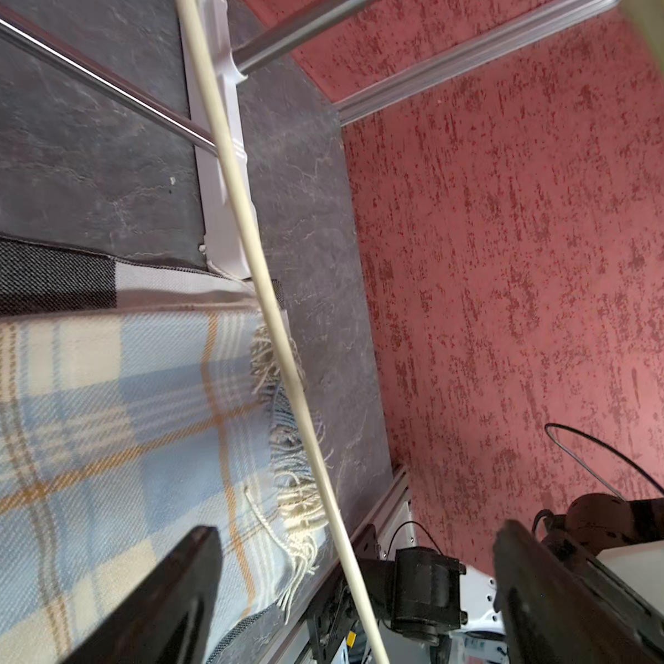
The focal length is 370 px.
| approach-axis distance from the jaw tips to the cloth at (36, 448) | 3.4 in. |
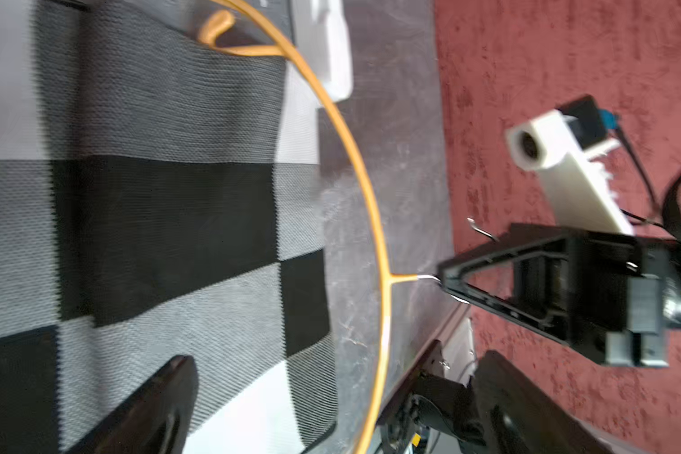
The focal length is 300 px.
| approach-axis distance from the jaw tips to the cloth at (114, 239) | 2.9 in. |
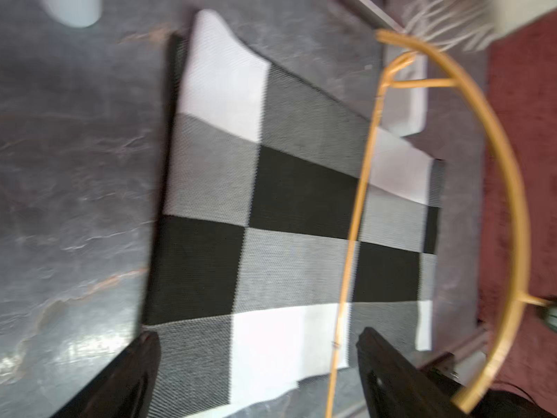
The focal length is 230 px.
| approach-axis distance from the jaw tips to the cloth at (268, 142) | 6.6 in. |
